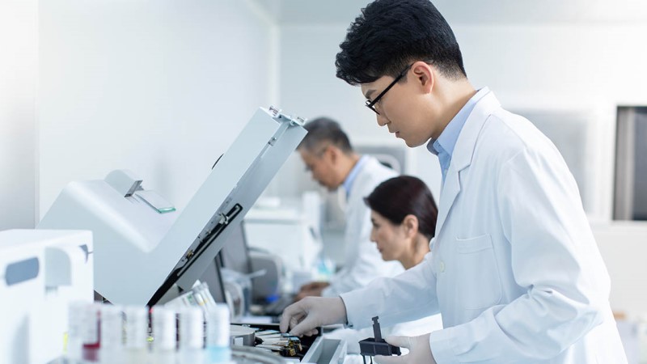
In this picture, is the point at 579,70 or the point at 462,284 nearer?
the point at 462,284

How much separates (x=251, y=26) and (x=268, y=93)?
0.98m

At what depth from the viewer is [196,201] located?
1.33 metres

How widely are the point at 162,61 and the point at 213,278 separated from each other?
33.2 inches

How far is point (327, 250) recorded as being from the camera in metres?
5.61

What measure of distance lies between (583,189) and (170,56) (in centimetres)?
411

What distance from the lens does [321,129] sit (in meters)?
3.62

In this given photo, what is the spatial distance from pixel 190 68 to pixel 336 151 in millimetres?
1151

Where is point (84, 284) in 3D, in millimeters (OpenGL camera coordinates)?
(-399, -171, -1069)

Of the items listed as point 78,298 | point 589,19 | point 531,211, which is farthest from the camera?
point 589,19

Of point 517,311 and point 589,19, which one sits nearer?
point 517,311

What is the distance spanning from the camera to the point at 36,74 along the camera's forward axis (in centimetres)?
153

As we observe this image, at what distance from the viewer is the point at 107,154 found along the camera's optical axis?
6.34 feet

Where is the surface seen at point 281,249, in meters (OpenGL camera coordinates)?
(-0.25, -0.41, -3.86)

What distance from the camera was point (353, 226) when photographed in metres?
3.47

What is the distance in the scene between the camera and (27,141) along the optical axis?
1.51 metres

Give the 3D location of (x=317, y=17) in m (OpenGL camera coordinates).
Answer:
(-0.05, 1.36, -5.32)

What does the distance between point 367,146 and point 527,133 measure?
4.11m

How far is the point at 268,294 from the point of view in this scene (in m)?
3.48

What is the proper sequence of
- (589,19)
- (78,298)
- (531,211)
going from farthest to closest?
(589,19)
(531,211)
(78,298)

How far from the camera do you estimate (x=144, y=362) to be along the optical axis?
2.94 feet

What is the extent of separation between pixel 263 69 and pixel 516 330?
3.92 meters

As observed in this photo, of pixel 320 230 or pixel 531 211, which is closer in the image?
pixel 531 211
